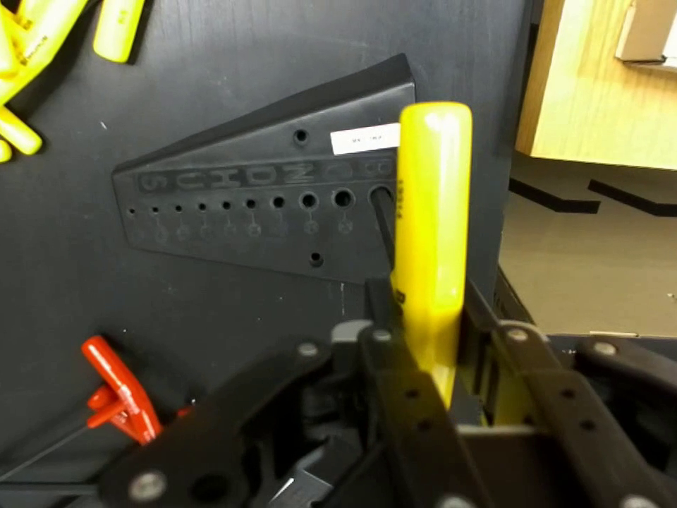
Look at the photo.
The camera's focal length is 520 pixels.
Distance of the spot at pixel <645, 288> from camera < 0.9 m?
yes
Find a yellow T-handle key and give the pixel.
<435, 176>
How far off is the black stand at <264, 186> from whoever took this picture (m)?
The depth is 0.314 m.
